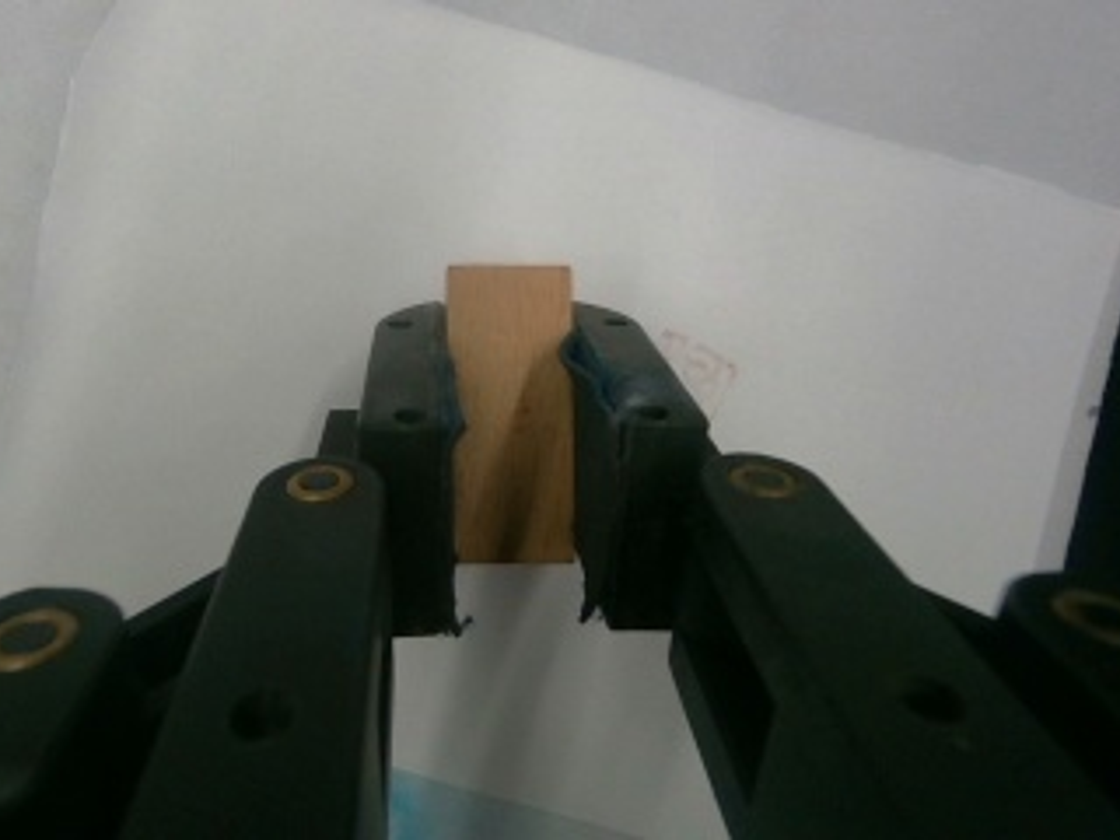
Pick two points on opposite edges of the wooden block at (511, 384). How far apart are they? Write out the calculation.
True span ≈ 3.9 cm
Edges: (511, 267), (511, 561)
Span in the image = 561 - 267 = 294 px
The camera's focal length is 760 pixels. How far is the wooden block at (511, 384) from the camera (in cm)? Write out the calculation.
Depth = focal length · true span / span in the image = 760 · 3.9 / 294 = 10.1 cm
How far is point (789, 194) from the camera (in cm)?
11.5
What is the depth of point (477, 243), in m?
0.11
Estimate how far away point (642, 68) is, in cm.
11.5
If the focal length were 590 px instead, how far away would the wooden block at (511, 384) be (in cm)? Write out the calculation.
Depth = focal length · true span / span in the image = 590 · 3.9 / 294 = 7.8 cm
